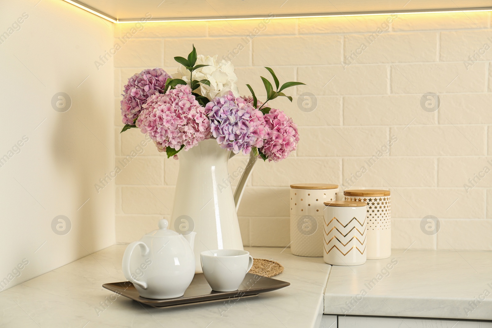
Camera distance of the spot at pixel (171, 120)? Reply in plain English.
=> Roughly 1.37 meters from the viewpoint.
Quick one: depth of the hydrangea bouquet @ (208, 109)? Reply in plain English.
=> It's roughly 1.40 meters from the lens.
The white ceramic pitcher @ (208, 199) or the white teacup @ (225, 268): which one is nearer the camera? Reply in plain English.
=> It's the white teacup.
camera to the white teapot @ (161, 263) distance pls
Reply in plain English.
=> Roughly 1.24 meters from the viewpoint.
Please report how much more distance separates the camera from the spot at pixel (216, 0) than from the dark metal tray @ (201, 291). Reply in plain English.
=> That's about 0.36 meters.
